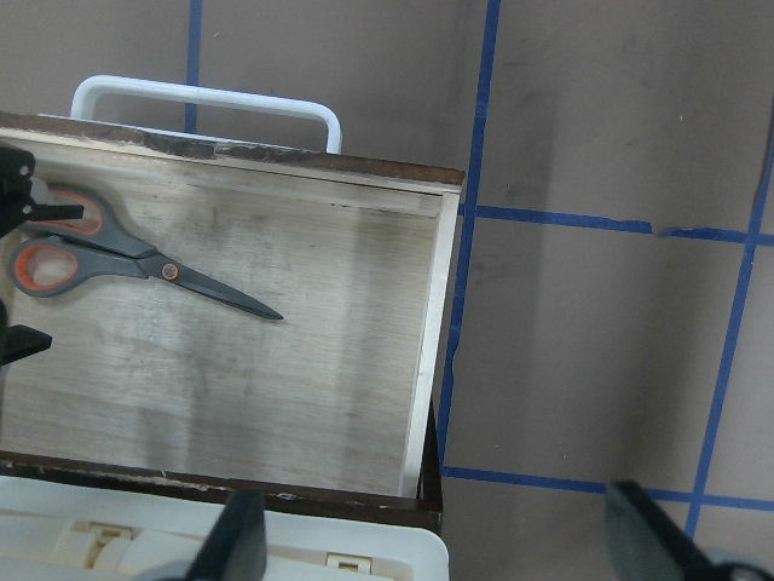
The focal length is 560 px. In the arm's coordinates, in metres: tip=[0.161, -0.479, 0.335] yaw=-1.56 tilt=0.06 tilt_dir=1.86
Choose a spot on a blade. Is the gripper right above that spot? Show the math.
Blade: pixel (160, 266)
Where the gripper would land: (427, 355)
Gap right in the picture ≈ -0.180 m
Gap up in the picture ≈ 0.053 m
Picture right, in the arm's axes = (cos(yaw), sin(yaw)) = (cos(-1.56), sin(-1.56)) = (0.011, -1.000)
Picture up, in the arm's axes = (-sin(yaw), cos(yaw)) = (1.000, 0.011)
Move = gap right × picture right + gap up × picture up = -0.180 × (0.011, -1.000) + 0.053 × (1.000, 0.011) = (0.051, 0.181) m
New position = tip + move = (0.161, -0.479) + (0.051, 0.181) = (0.212, -0.298) m
Distance to move = √(0.051² + 0.181²) = 0.188 m
Lined up (within 0.02 m)? 0.188 ≥ 0.02, so no
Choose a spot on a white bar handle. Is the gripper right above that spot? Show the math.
White bar handle: pixel (98, 85)
Where the gripper would land: (427, 355)
Gap right in the picture ≈ -0.201 m
Gap up in the picture ≈ 0.168 m
Picture right, in the arm's axes = (cos(yaw), sin(yaw)) = (cos(-1.56), sin(-1.56)) = (0.011, -1.000)
Picture up, in the arm's axes = (-sin(yaw), cos(yaw)) = (1.000, 0.011)
Move = gap right × picture right + gap up × picture up = -0.201 × (0.011, -1.000) + 0.168 × (1.000, 0.011) = (0.166, 0.203) m
New position = tip + move = (0.161, -0.479) + (0.166, 0.203) = (0.327, -0.276) m
Distance to move = √(0.166² + 0.203²) = 0.262 m
Lined up (within 0.02 m)? 0.262 ≥ 0.02, so no
